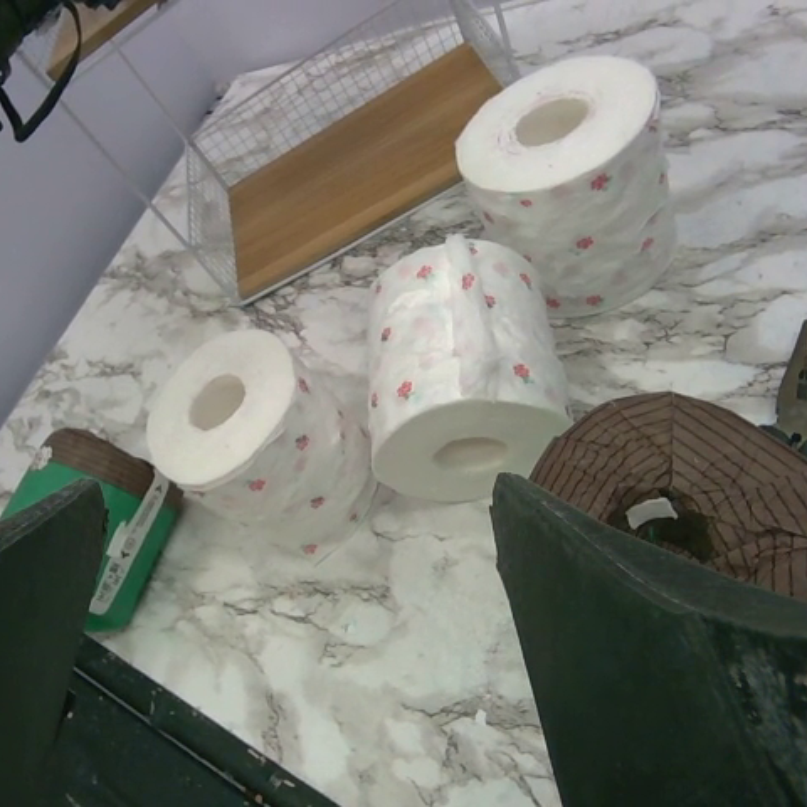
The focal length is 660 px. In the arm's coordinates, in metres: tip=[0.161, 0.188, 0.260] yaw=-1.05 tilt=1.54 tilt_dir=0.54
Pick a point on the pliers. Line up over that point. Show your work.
Pliers: pixel (806, 387)
Where the gripper would land: (561, 717)
Gap right in the image ≈ 0.158 m
Gap up in the image ≈ 0.132 m
Image right, in the arm's axes = (cos(yaw), sin(yaw)) = (cos(-1.05), sin(-1.05)) = (0.498, -0.867)
Image up, in the arm's axes = (-sin(yaw), cos(yaw)) = (0.867, 0.498)
Move = gap right · image right + gap up · image up = 0.158 · (0.498, -0.867) + 0.132 · (0.867, 0.498) = (0.193, -0.071) m
New position = tip + move = (0.161, 0.188) + (0.193, -0.071) = (0.354, 0.117) m
Distance to move = √(0.193² + (-0.071)²) = 0.206 m
Lined up already (within 0.02 m)? 0.206 ≥ 0.02, so no
